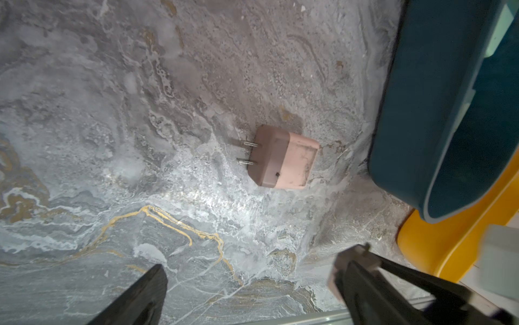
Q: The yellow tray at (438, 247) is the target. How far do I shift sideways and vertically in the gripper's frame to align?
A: 9.9 in right, then 4.6 in down
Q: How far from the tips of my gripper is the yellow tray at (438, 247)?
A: ~11.7 in
